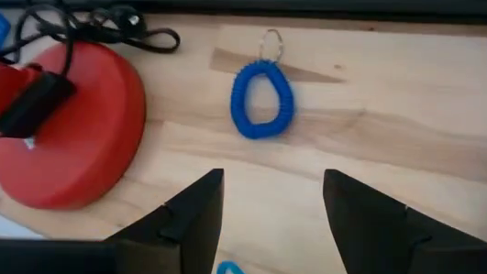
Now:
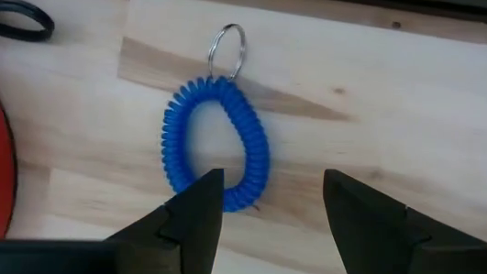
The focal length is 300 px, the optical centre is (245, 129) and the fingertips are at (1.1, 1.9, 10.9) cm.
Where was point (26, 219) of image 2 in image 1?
[146, 151]
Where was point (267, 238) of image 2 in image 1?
[291, 157]
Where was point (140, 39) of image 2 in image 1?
[224, 48]
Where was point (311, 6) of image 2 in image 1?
[322, 23]
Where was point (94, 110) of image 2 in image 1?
[194, 87]
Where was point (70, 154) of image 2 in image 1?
[177, 112]
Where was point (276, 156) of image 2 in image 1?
[298, 106]
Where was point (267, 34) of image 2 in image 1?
[298, 39]
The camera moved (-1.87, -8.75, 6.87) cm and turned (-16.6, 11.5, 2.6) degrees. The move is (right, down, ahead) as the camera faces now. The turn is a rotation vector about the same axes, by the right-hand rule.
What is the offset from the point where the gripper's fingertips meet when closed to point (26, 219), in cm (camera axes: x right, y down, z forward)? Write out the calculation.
Match in image 1: (146, 151)
Lens distortion: small
Corrected for the turn = (146, 151) rotated by (16.6, -11.5, -2.6) degrees = (69, 67)
Parallax in y = 67 - 219 = -152 px
Pixels from centre = 67 - 129 = -62 px
Depth = (focal length · move down - pixels from centre · move ahead) / parallax = (300 · (-8.75) - (-62) · 6.87) / (-152) = (-2625 - (-425.94)) / (-152) = -2199.06 / (-152) = 14.5 cm
Right of the camera ≈ -10.8 cm
Down from the camera ≈ 4.4 cm
From the fingertips = (right, down, depth) - fingertips = (-10.8, 4.4, 14.5) - (1.1, 1.9, 10.9) = (-11.9, 2.5, 3.6) cm
Is that point where the fingertips would close? no
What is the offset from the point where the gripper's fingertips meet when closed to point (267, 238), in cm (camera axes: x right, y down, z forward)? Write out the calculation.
Match in image 1: (291, 157)
Lens distortion: small
Corrected for the turn = (291, 157) rotated by (16.6, -11.5, -2.6) degrees = (229, 68)
Parallax in y = 68 - 238 = -170 px
Pixels from centre = 68 - 129 = -61 px
Depth = (focal length · move down - pixels from centre · move ahead) / parallax = (300 · (-8.75) - (-61) · 6.87) / (-170) = (-2625 - (-419.07)) / (-170) = -2205.93 / (-170) = 13.0 cm
Right of the camera = (x - centre x) · depth / focal length = (267 - 245) · 13.0 / 300 = 1.0 cm
Down from the camera = (y - centre y) · depth / focal length = (238 - 129) · 13.0 / 300 = 4.7 cm
From the fingertips = (right, down, depth) - fingertips = (1.0, 4.7, 13.0) - (1.1, 1.9, 10.9) = (-0.1, 2.8, 2.1) cm
Is that point where the fingertips would close? no
